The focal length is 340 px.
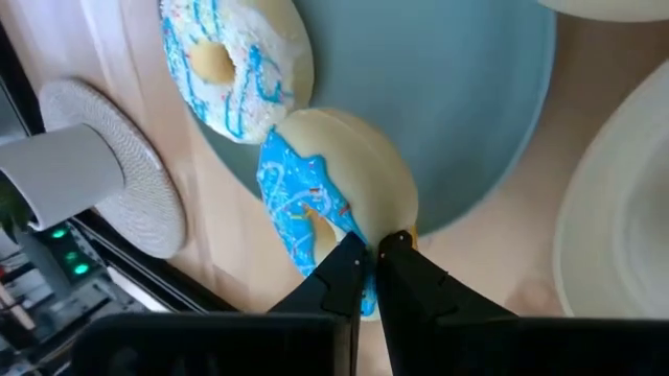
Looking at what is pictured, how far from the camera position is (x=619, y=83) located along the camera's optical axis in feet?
0.366

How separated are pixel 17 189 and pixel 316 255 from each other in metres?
0.295

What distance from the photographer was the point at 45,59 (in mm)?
308

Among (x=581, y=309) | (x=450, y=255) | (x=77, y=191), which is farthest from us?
(x=77, y=191)

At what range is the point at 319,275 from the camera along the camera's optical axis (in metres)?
0.075

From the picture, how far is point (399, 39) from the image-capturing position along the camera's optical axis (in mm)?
140

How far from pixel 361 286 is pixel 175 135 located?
24.1 centimetres

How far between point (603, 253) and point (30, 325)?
3434 mm

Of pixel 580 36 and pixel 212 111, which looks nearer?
pixel 580 36

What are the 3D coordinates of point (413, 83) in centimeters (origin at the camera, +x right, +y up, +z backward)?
(3.3, 4.7, -14.6)

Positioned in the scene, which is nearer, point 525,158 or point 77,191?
point 525,158

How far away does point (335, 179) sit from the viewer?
9.9cm

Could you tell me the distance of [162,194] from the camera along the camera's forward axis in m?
0.314

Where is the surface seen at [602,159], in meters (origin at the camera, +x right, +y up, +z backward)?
(0.087, 0.011, -0.109)

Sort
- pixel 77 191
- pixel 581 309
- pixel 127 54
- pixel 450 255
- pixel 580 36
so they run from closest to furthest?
1. pixel 580 36
2. pixel 581 309
3. pixel 450 255
4. pixel 127 54
5. pixel 77 191

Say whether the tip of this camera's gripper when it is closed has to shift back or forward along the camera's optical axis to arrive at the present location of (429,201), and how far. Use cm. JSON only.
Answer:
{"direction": "forward", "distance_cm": 5.9}

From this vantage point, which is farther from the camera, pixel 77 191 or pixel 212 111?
pixel 77 191

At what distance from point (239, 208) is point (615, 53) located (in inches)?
9.50

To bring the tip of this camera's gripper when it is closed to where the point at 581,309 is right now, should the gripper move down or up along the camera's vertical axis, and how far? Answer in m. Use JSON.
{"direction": "down", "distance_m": 0.029}

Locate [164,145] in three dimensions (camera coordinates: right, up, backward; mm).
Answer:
(-144, 38, -281)

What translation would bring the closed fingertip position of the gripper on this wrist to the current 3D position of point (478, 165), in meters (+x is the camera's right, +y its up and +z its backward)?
(0.050, 0.030, -0.036)

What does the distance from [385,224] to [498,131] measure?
0.070m

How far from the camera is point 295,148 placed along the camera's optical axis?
107 mm

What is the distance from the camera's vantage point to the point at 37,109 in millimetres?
364

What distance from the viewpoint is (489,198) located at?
15.8 centimetres

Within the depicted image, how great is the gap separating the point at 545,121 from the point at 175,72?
0.569ft

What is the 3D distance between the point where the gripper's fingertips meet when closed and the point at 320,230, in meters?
0.019
